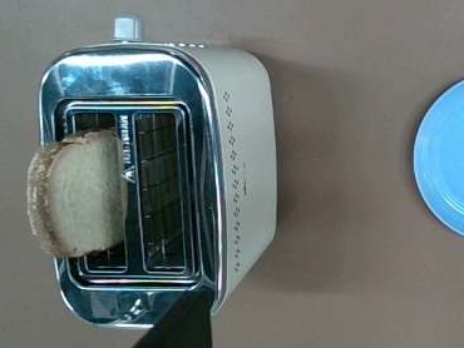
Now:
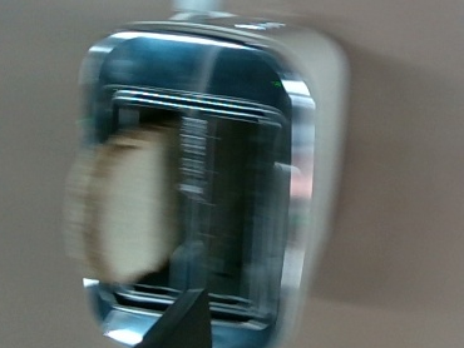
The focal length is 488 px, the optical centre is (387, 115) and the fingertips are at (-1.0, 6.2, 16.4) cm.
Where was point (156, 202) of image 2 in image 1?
[103, 189]
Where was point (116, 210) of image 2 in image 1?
[67, 195]
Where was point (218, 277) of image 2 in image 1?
[165, 252]
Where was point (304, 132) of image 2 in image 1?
[211, 116]
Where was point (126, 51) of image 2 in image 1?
[70, 70]
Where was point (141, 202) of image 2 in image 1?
[90, 189]
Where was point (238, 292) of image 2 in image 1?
[182, 263]
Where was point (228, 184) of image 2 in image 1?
[165, 171]
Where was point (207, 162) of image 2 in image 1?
[141, 152]
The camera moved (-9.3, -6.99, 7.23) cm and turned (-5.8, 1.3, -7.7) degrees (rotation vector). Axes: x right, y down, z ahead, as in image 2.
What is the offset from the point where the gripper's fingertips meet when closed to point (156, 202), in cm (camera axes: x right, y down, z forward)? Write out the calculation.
In image 1: (103, 189)
Lens distortion: small
With the camera's turn undone = (103, 189) rotated by (5.8, -1.3, 7.7) degrees = (86, 100)
Disparity in y = 100 - 202 = -102 px
Pixels from centre = 100 - 115 = -15 px
Depth = (focal length × move down - pixels from centre × move ahead) / disparity = (488 × (-6.99) - (-15) × 7.23) / (-102) = (-3411.12 - (-108.45)) / (-102) = -3302.67 / (-102) = 32.4 cm
Right of the camera ≈ -15.5 cm
Down from the camera ≈ 5.8 cm
From the fingertips = (right, down, depth) - fingertips = (-15.5, 5.8, 32.4) - (-1.0, 6.2, 16.4) = (-14.5, -0.4, 16.0) cm
Would closing now pinch that exact spot? no
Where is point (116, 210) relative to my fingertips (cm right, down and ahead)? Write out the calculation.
In image 1: (67, 195)
Lens distortion: small
With the camera's turn undone = (67, 195) rotated by (5.8, -1.3, 7.7) degrees = (49, 101)
Disparity in y = 101 - 210 = -109 px
Pixels from centre = 101 - 115 = -14 px
Depth = (focal length × move down - pixels from centre × move ahead) / disparity = (488 × (-6.99) - (-14) × 7.23) / (-109) = (-3411.12 - (-101.22)) / (-109) = -3309.9 / (-109) = 30.4 cm
Right of the camera ≈ -17.1 cm
Down from the camera ≈ 6.0 cm
From the fingertips = (right, down, depth) - fingertips = (-17.1, 6.0, 30.4) - (-1.0, 6.2, 16.4) = (-16.1, -0.2, 14.0) cm
Would closing now pinch that exact spot? no
